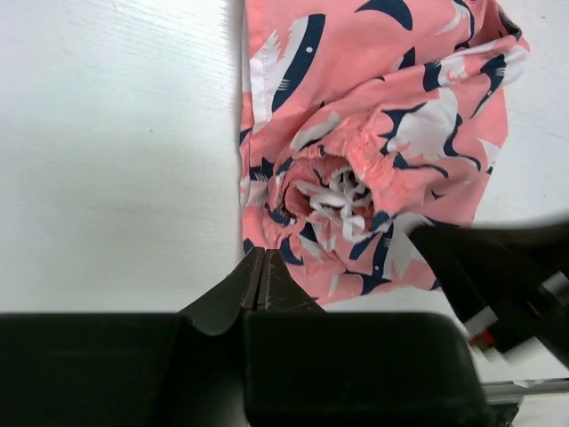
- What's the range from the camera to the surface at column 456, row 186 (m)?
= 0.335
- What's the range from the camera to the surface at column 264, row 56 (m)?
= 0.256
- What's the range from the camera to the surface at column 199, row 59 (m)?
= 0.271
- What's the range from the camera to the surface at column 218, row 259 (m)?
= 0.343
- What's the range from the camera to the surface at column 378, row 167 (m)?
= 0.243
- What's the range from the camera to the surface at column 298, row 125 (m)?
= 0.297
